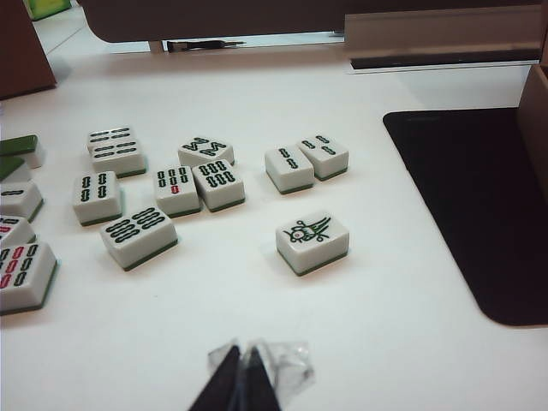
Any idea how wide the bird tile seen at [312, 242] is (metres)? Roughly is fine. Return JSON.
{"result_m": 0.05}

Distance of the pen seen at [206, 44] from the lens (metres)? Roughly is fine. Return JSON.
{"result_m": 0.69}

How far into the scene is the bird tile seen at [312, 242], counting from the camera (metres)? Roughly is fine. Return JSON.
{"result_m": 0.26}

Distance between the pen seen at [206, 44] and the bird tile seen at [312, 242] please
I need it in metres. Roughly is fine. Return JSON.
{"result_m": 0.55}

